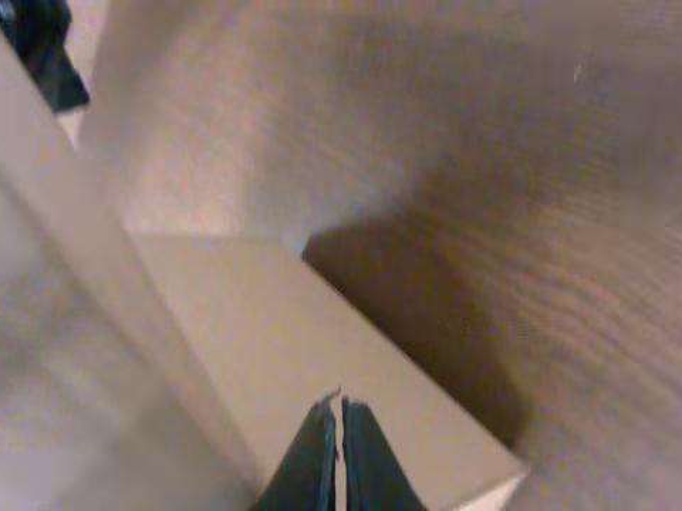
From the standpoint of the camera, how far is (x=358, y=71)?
11.37 inches

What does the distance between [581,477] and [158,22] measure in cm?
59.9

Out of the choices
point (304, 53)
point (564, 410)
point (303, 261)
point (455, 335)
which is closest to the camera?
point (564, 410)

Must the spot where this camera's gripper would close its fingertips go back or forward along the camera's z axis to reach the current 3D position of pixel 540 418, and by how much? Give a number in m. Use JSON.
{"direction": "forward", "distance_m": 0.094}

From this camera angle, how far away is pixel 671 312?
161mm

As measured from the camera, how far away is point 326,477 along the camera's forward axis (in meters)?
0.065

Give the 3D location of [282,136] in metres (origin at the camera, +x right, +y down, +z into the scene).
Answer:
(-0.043, -0.087, 0.338)

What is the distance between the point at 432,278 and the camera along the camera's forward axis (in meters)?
0.234

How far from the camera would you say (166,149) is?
48.0cm

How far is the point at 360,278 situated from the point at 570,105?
138 mm

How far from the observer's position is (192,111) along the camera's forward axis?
0.449m

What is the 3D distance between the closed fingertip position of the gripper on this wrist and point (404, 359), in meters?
0.130

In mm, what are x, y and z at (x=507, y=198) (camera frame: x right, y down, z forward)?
(76, -26, 209)

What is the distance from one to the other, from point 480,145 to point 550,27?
2.29 inches

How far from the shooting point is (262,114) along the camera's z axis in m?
0.360

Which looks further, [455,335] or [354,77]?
[354,77]

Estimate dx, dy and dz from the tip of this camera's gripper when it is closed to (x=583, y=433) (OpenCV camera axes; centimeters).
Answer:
(9.4, 3.4, 8.2)

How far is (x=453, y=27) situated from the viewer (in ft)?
0.791

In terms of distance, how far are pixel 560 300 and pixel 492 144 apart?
7.9cm

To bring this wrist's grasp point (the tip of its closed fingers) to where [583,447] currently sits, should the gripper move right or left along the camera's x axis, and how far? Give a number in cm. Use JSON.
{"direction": "right", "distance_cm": 9.3}

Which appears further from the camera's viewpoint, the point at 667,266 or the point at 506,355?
the point at 506,355

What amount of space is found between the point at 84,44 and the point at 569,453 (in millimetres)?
850

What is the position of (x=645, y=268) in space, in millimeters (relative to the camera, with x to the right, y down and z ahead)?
(112, 5, 168)

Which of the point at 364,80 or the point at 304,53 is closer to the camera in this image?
the point at 364,80

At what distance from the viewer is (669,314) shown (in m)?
0.162

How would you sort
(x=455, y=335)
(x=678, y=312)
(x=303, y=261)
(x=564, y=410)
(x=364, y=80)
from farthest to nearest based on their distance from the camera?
(x=303, y=261)
(x=364, y=80)
(x=455, y=335)
(x=564, y=410)
(x=678, y=312)

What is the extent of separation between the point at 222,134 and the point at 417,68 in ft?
0.675
